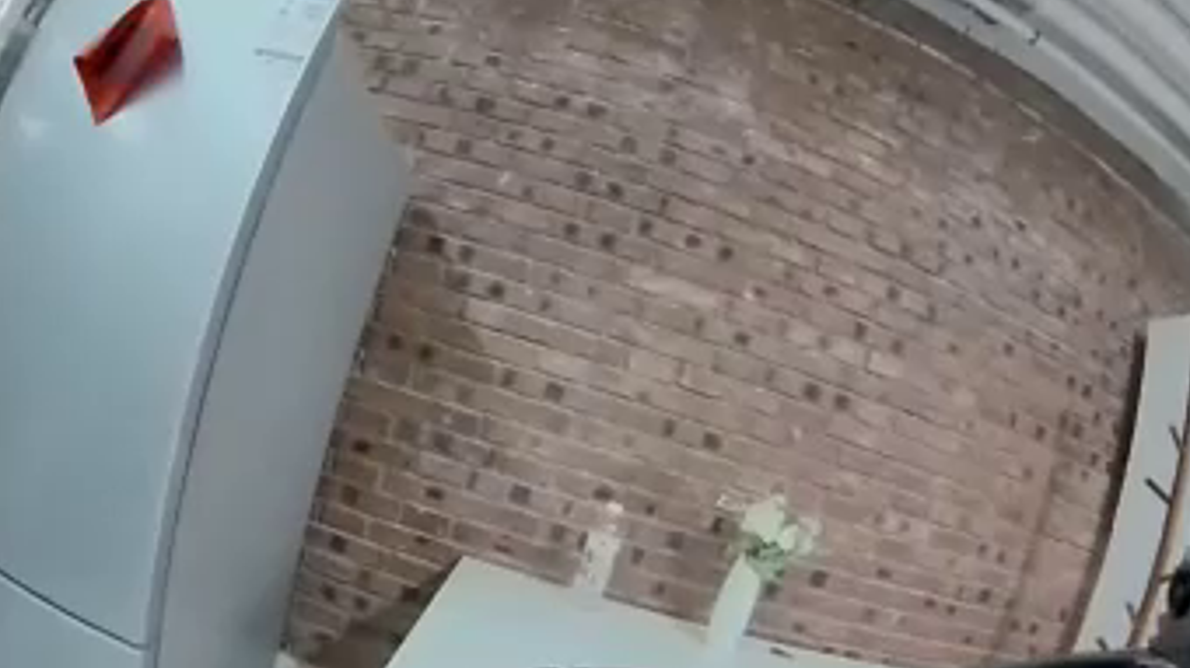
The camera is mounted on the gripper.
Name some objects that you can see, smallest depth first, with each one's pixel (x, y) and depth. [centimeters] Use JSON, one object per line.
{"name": "white flower vase", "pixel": [740, 592], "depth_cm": 98.2}
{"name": "white bottle", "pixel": [603, 543], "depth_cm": 100.8}

